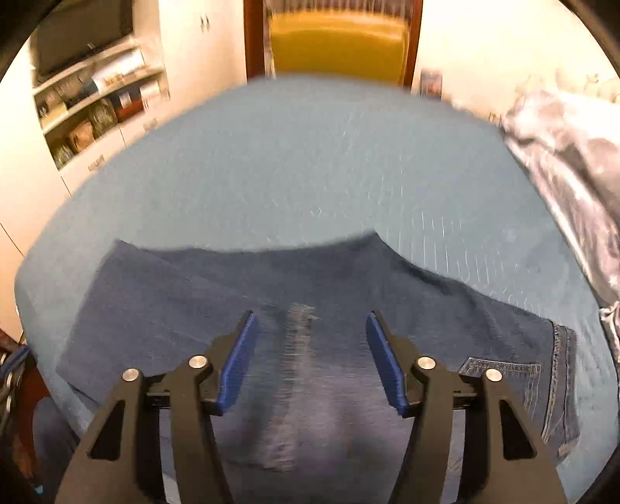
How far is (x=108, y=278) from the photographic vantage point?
236mm

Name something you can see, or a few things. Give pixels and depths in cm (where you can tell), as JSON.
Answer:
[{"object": "pants", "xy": [318, 310], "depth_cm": 22.0}, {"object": "back pocket", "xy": [518, 384]}]

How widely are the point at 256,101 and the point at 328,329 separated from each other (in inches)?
31.88

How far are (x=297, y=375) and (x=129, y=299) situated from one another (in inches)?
8.26

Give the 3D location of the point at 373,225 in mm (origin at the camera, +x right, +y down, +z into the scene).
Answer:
(85, -41, 315)

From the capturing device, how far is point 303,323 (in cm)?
21.1

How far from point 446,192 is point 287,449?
462mm

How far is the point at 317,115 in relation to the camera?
1.939ft

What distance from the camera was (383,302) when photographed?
224mm

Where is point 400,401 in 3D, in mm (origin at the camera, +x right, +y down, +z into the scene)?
(28, 46, 62)

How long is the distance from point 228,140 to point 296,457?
0.569 m

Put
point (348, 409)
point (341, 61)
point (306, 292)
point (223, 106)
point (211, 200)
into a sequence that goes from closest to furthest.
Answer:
point (348, 409)
point (306, 292)
point (211, 200)
point (223, 106)
point (341, 61)

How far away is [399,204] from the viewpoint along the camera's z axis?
0.350 metres

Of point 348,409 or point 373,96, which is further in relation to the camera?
point 373,96

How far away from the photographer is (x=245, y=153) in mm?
434

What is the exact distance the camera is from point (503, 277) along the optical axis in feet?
0.893

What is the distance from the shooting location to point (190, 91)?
1.396 m

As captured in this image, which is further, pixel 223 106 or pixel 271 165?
pixel 223 106
